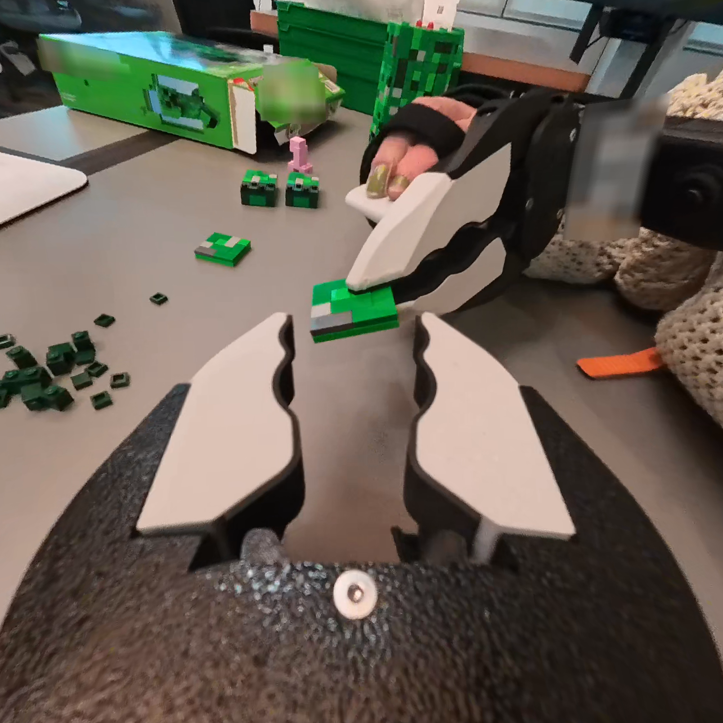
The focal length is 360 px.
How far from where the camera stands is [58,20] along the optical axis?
7.431ft

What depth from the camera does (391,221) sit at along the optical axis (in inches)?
5.40

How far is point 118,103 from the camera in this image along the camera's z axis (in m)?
0.435

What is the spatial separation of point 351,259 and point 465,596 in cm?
28.3

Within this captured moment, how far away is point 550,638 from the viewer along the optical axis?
0.048 meters

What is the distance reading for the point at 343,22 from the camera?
0.557 meters

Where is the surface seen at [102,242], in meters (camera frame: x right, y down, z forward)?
(-0.204, -0.095, 0.274)

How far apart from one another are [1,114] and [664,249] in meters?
3.419

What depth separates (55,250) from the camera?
0.853ft

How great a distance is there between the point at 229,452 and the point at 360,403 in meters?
0.136

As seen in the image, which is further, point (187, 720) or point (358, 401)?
point (358, 401)

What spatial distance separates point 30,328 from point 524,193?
0.930 feet

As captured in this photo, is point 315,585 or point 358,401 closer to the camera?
point 315,585

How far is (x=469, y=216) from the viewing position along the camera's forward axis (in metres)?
0.152

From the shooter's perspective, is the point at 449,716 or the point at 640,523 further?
the point at 640,523

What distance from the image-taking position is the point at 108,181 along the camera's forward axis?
343 millimetres

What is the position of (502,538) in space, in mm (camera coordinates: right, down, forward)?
(24, 30, 64)
